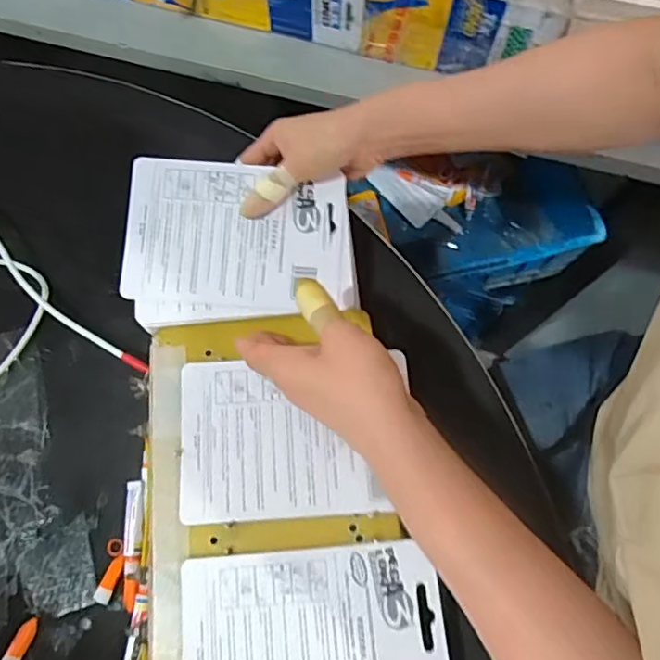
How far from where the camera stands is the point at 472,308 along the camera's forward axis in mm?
1168

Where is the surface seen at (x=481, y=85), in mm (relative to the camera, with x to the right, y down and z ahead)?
(102, -165, 380)

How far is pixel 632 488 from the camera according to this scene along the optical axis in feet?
0.807

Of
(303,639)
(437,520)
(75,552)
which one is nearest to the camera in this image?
(437,520)

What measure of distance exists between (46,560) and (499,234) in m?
0.695

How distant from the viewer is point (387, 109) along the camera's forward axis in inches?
15.65

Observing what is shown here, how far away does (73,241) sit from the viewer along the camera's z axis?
495 millimetres

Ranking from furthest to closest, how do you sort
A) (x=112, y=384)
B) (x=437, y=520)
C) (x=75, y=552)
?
(x=112, y=384)
(x=75, y=552)
(x=437, y=520)

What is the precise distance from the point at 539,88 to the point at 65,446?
43.3 centimetres

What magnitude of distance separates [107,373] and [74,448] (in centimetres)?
6.4

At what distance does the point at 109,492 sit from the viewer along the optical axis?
1.422 feet

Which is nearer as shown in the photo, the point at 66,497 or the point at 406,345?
the point at 66,497

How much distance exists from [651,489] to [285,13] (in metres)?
0.504

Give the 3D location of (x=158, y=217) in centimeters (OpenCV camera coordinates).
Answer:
(-13.4, -8.8, 43.3)

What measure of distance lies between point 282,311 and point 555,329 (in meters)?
1.035

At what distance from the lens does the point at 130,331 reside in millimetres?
463

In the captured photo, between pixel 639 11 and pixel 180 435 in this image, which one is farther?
pixel 639 11

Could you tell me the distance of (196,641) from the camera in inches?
14.47

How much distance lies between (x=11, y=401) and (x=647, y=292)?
1226 mm

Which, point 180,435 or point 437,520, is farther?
point 180,435

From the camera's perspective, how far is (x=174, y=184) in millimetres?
435

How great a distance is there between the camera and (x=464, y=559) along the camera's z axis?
27.5 centimetres

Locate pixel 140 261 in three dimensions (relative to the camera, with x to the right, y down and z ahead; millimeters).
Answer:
(-146, -53, 429)
